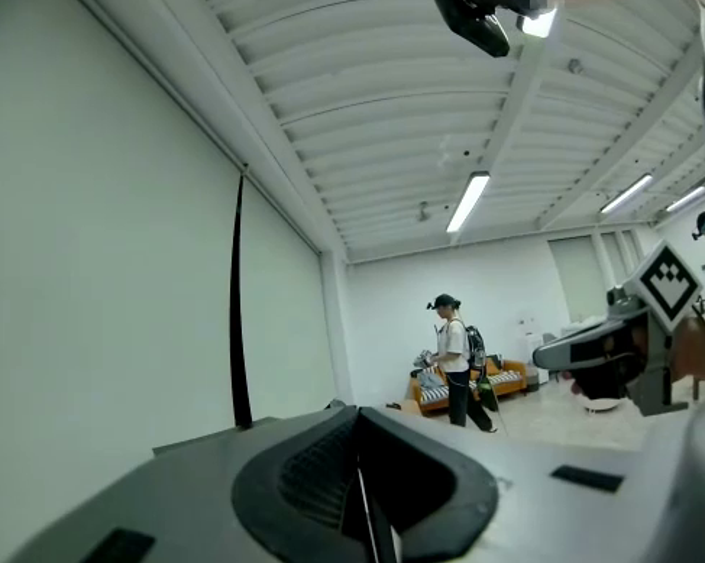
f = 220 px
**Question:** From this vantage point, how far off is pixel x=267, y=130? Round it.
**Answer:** About 141 cm.

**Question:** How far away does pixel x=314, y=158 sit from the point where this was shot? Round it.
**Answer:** 195 cm or so.

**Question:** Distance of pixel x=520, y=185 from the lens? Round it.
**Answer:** It's about 261 cm away.

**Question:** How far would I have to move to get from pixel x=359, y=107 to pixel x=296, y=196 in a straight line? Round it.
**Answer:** 96 cm

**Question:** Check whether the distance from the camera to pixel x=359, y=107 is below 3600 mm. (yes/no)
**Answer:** Yes

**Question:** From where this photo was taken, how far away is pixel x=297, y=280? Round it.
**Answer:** Roughly 220 cm from the viewpoint.

